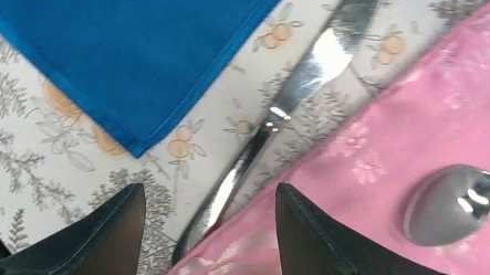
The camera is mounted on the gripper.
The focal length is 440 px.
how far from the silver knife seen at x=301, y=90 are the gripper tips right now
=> Looks like 12.0 centimeters.
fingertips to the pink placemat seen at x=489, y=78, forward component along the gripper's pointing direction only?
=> That'd be 8.3 centimeters.
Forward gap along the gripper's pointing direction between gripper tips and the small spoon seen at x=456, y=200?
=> 3.7 centimeters more.
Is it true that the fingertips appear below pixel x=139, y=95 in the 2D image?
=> Yes.
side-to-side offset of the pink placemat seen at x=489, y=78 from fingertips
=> About 14.1 centimeters to the right.
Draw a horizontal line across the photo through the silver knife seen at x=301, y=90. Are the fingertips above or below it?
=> In the photo, the fingertips are below the silver knife seen at x=301, y=90.
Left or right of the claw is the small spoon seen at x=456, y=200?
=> It's right for the small spoon seen at x=456, y=200.
